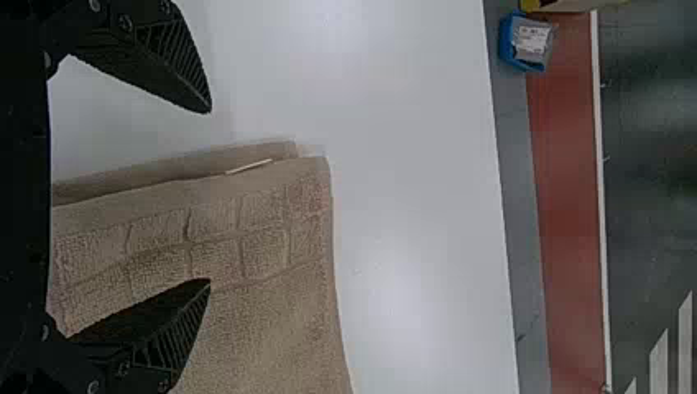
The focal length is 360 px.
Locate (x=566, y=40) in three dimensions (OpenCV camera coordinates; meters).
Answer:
(1.297, -0.928, 2.100)

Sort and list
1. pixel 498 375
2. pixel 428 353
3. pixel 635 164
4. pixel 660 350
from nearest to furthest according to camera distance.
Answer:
pixel 428 353 < pixel 498 375 < pixel 635 164 < pixel 660 350

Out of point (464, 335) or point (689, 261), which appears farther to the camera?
point (689, 261)

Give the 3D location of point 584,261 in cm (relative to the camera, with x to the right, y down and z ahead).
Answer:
(162.7, 45.9, 243.7)

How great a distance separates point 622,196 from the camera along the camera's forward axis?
9.156 ft

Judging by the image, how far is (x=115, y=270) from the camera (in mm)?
179

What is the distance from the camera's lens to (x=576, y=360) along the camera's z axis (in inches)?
96.94

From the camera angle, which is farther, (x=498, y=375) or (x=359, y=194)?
(x=498, y=375)

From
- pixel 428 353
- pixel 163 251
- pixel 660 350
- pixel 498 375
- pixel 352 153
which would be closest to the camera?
pixel 163 251

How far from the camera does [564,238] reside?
2.237 meters

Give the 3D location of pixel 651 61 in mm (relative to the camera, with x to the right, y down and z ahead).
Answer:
(2577, -1142, 2997)

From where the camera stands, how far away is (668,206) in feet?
11.552

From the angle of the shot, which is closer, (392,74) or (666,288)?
(392,74)

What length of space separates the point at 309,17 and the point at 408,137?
0.123m

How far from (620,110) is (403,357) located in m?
3.189

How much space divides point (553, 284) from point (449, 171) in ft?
7.411

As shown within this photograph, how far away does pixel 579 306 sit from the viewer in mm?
2432

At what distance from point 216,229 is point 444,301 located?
0.235m

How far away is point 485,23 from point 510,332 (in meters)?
1.616

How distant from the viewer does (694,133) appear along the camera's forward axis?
3919 mm

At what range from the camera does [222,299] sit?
0.212m

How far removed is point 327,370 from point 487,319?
21.2cm

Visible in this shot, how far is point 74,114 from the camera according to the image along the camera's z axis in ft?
0.596
